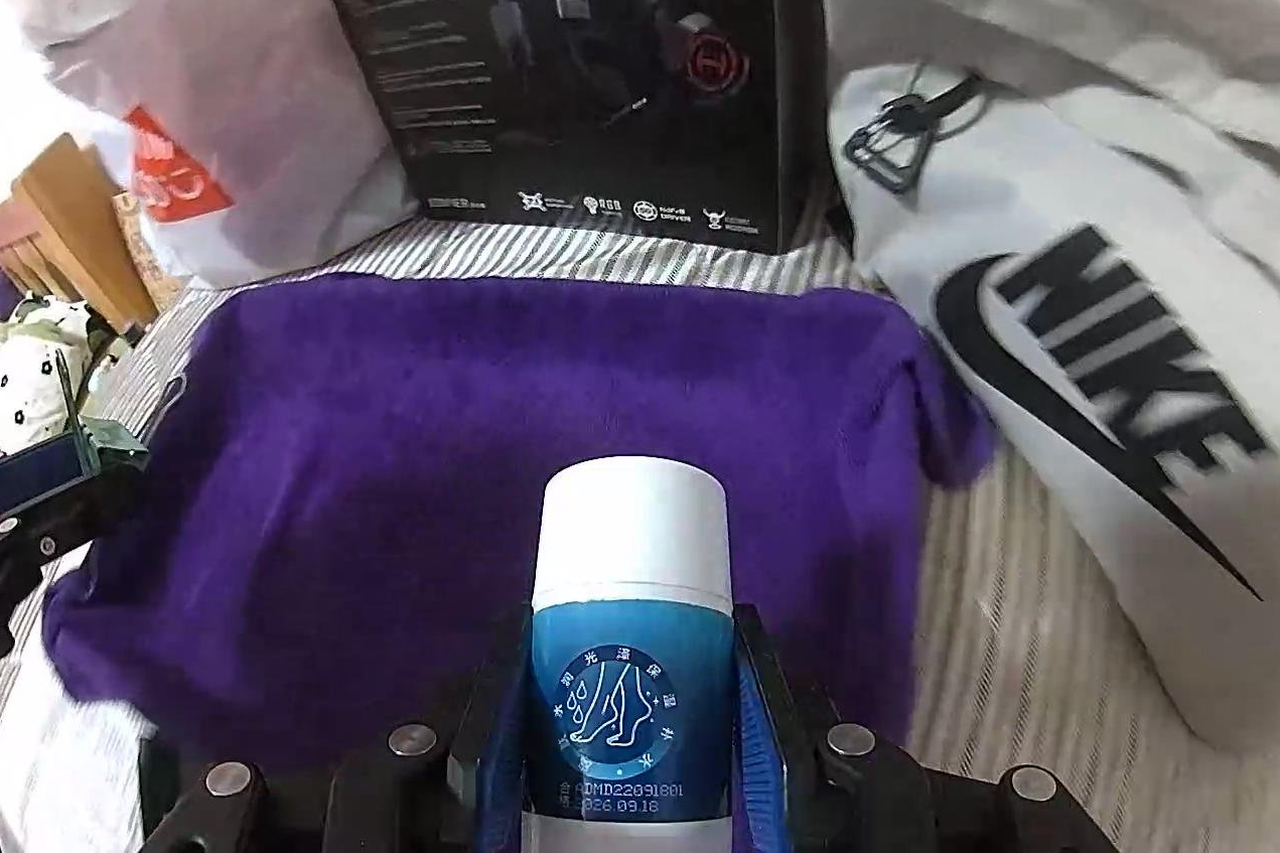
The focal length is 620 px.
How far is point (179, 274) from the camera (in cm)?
34.8
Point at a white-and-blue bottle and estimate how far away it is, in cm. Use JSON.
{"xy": [631, 686], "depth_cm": 8.7}
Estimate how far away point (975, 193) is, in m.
0.164
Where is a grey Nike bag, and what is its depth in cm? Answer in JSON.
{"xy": [1057, 131], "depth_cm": 13.6}
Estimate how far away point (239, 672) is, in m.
0.200
